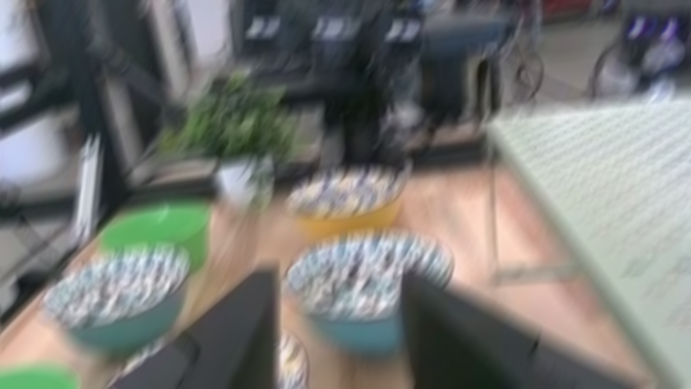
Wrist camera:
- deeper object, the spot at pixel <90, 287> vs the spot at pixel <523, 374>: the spot at pixel <90, 287>
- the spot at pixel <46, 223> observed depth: 0.778 m
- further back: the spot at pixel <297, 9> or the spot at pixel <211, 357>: the spot at pixel <297, 9>
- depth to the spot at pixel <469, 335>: 0.078 m
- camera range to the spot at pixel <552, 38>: 4.750 m
